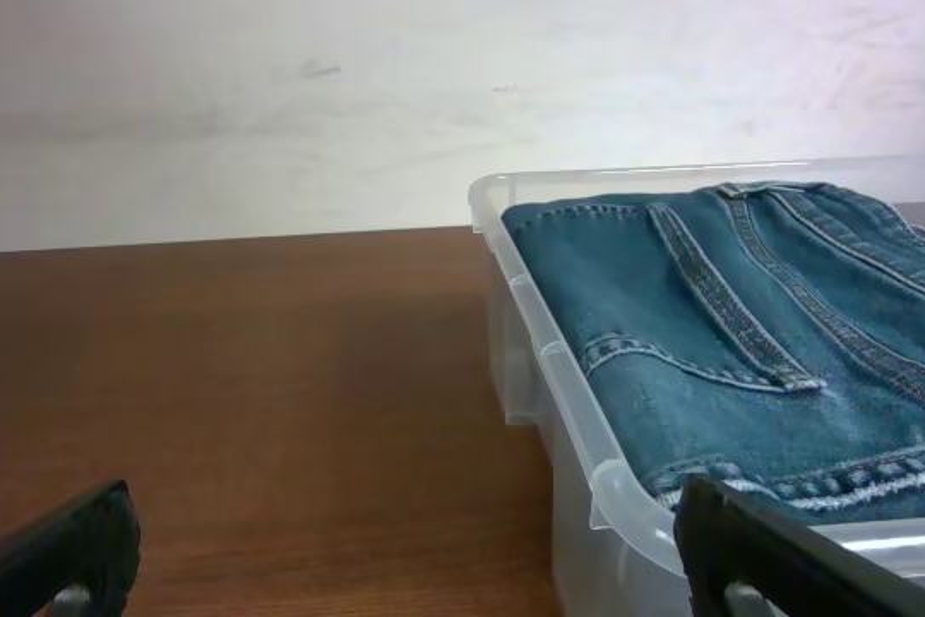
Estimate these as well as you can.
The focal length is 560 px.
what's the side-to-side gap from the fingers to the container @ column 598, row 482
52mm to the right
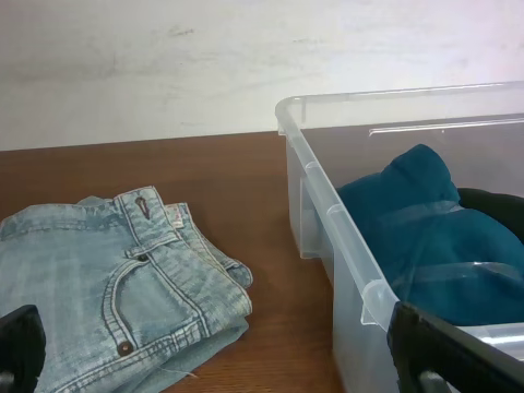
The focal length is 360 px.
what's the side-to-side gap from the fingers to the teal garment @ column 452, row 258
166mm to the right
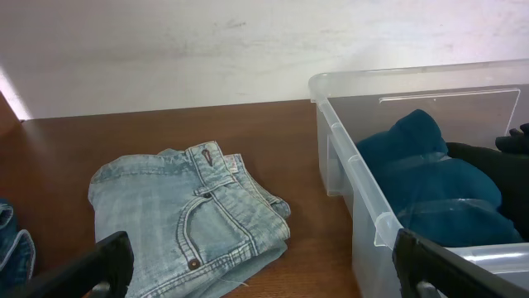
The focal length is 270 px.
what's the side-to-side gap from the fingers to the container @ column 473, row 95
281mm to the right
